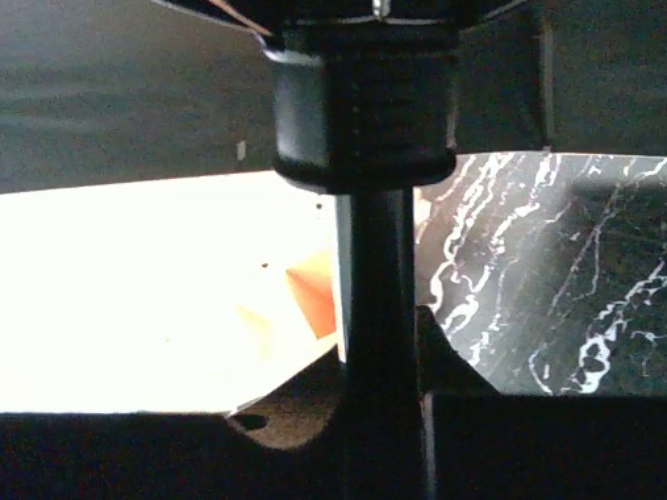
1. Which of the surface at (530, 386) or the surface at (451, 373) is the shorter distance from the camera?
the surface at (451, 373)
2. How far apart are the surface at (572, 478) and the surface at (451, 373) in real space, point to point?
about 6.6cm
3. Report the depth value at the surface at (444, 304).
about 50.3cm
4. The surface at (400, 217) is how far from the camera?
about 9.7cm
5. Note to self: check how much farther the surface at (421, 369) is from the camera than the surface at (572, 478).
about 6.7cm
6. How far away from the viewer does the surface at (367, 298) sit?
about 9.9cm
7. Taking depth into account, what's the distance between the surface at (530, 386) and the surface at (421, 369)?
about 34.1cm
